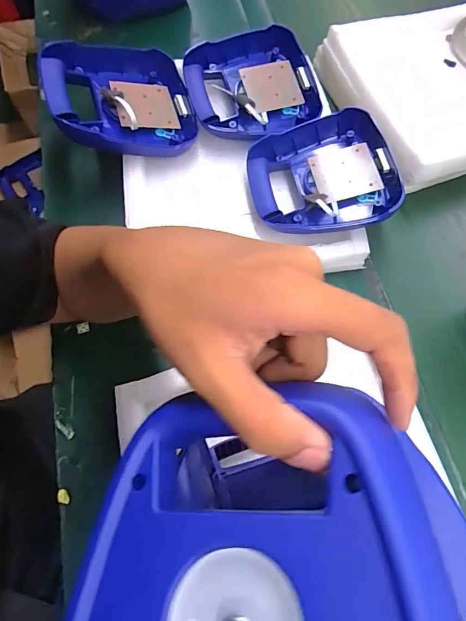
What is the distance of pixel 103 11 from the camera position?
2.096ft

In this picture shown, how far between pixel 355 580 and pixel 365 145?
1.565 feet

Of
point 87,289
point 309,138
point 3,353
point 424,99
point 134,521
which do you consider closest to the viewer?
point 134,521

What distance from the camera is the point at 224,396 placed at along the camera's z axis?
6.76 inches

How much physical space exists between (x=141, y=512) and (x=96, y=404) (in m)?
0.289

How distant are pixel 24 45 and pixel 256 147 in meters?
1.192

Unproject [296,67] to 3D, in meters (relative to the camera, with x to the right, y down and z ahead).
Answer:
(0.096, -0.365, 0.561)

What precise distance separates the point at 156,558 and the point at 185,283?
0.115 meters

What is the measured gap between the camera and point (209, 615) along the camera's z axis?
0.567ft

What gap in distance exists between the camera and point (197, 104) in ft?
1.804

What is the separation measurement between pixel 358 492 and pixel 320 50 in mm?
667

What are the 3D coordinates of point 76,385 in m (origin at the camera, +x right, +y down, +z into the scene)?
(-0.166, 0.076, 0.463)

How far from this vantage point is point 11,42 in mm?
1248

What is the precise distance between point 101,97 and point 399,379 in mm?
512

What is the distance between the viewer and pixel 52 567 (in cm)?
46.3

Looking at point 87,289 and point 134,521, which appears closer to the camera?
point 134,521

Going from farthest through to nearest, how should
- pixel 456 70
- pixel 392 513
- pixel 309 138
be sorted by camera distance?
pixel 456 70 → pixel 309 138 → pixel 392 513

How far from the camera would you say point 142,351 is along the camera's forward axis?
0.486 m

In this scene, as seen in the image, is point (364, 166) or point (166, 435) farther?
point (364, 166)

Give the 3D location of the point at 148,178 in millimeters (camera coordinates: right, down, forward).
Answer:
(-112, -181, 539)

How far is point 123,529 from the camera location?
191 mm

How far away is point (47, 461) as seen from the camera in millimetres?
545

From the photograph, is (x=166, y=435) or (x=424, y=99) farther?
(x=424, y=99)
